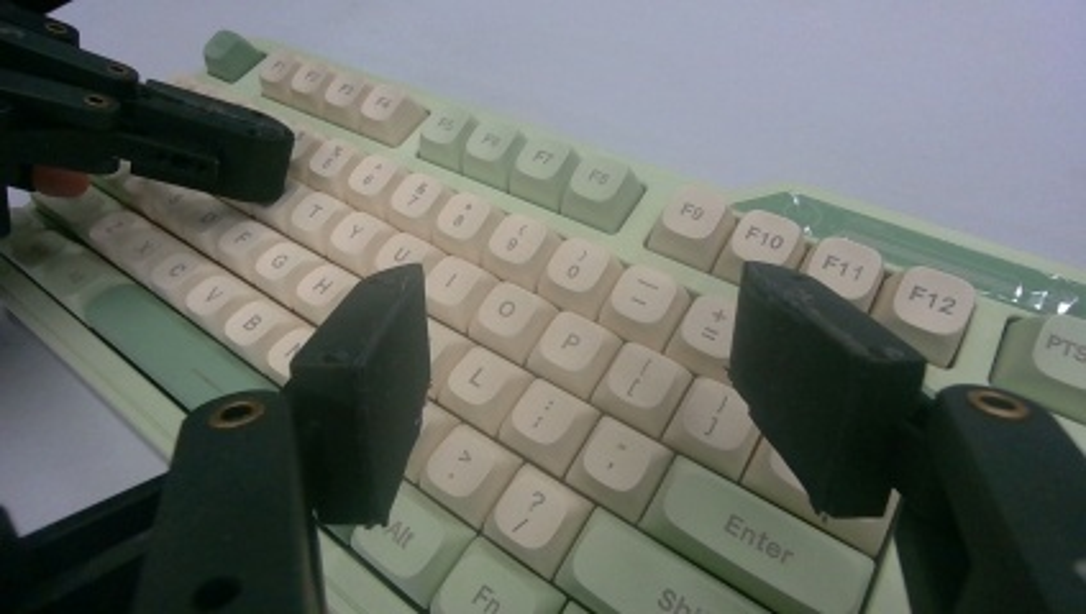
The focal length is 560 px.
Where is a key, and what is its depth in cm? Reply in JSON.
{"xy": [472, 466], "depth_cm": 12.2}
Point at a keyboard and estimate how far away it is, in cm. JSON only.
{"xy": [600, 497], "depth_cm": 11.7}
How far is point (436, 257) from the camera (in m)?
0.156
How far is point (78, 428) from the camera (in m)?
0.175
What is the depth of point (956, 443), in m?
0.061
